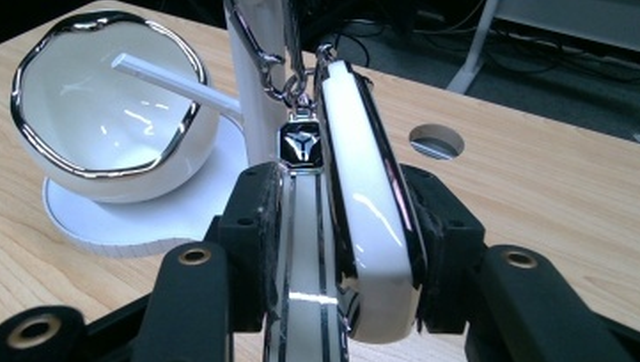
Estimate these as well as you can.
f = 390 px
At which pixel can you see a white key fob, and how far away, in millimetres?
(369,228), 75 mm
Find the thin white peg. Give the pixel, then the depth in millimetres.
(176,82), 147 mm
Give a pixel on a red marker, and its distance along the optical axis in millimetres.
I don't see a red marker.
